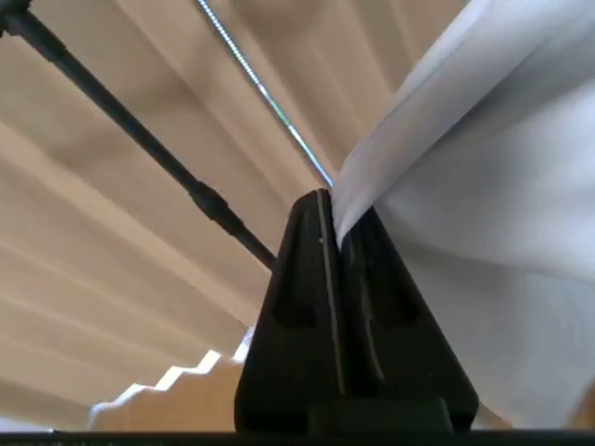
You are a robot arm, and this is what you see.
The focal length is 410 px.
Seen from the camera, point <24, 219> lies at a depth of 72.3 cm.
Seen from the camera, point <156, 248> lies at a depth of 84.0 cm.
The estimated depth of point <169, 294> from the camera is 97.5 cm.
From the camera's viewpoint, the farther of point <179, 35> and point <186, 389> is point <186, 389>.
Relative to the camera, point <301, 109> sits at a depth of 65.6 cm.
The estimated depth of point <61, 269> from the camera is 82.8 cm.
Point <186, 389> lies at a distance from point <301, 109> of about 106.8 cm.
